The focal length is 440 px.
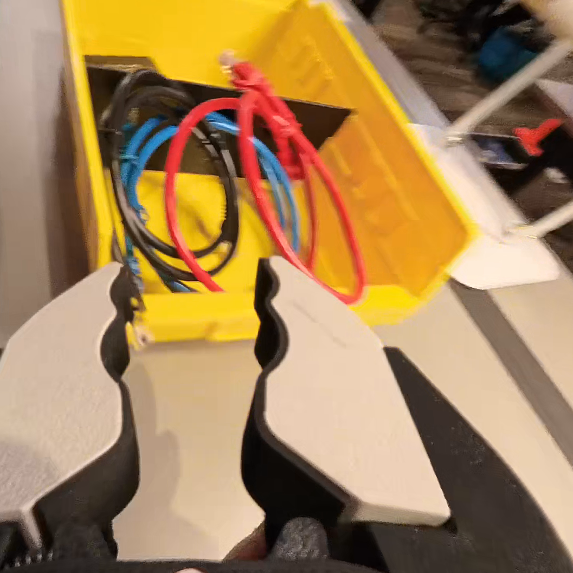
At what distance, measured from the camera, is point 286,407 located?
0.080 meters

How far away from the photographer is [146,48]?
0.365m

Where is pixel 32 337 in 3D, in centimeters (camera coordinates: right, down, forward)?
(-5.6, 1.1, 8.6)

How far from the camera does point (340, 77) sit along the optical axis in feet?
1.155

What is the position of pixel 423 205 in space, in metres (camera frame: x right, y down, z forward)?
(0.078, -0.050, 0.295)

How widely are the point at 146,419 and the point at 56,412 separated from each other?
0.537ft

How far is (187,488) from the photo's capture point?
0.215 meters

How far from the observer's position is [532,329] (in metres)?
0.444

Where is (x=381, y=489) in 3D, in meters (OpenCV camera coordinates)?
(0.013, 0.030, 0.069)

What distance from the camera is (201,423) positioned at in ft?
0.778

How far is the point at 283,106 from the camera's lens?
0.293 metres

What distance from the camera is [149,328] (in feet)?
0.640

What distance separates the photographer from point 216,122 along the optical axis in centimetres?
28.0
